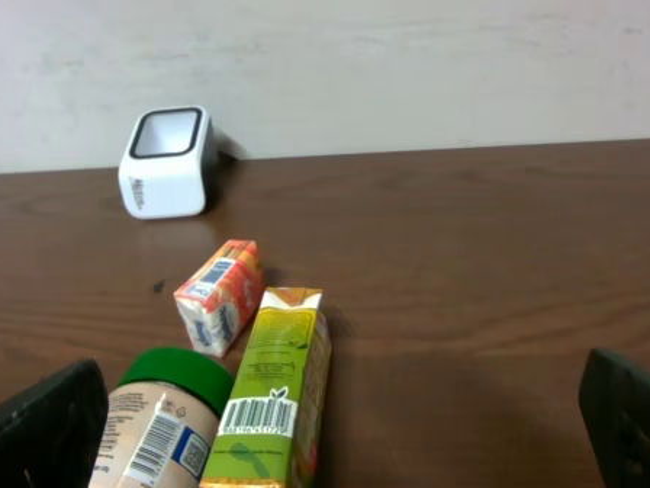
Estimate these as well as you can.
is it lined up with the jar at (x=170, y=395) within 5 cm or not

No.

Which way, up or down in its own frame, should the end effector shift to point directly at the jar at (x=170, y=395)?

Down.

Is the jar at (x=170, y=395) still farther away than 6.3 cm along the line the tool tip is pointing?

Yes.

